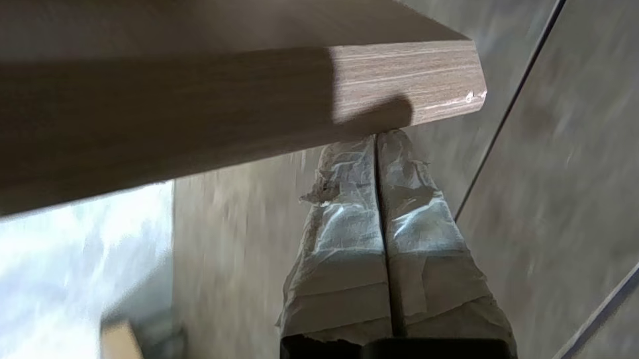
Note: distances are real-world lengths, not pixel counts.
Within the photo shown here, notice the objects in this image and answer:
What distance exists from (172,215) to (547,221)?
0.642 m

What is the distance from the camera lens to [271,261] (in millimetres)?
479

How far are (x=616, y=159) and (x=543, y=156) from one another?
32mm

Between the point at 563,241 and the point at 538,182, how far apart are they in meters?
0.031

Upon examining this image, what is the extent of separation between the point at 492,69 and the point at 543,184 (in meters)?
0.063

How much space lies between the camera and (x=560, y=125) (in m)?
0.194

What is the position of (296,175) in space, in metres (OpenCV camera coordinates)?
(-0.021, -0.004, 0.397)

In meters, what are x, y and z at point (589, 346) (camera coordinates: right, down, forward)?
(0.132, 0.081, 0.204)

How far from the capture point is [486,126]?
0.733 ft

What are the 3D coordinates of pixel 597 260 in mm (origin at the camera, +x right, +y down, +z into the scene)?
(129, 38, 193)

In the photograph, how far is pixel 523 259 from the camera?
0.221 meters

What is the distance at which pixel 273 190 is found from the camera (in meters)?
0.440

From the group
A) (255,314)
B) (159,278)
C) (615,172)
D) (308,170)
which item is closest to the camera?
(615,172)

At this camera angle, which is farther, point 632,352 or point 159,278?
point 159,278

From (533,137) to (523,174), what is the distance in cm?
2.0

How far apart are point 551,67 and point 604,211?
71 millimetres

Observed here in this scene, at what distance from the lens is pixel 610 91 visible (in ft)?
0.575

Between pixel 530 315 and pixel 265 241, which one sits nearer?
pixel 530 315

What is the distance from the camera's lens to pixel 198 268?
0.695 meters

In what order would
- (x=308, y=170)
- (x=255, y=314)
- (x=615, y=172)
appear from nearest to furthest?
(x=615, y=172) < (x=308, y=170) < (x=255, y=314)

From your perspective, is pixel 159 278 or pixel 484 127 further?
pixel 159 278

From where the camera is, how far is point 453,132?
241 millimetres

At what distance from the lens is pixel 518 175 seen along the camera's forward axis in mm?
215
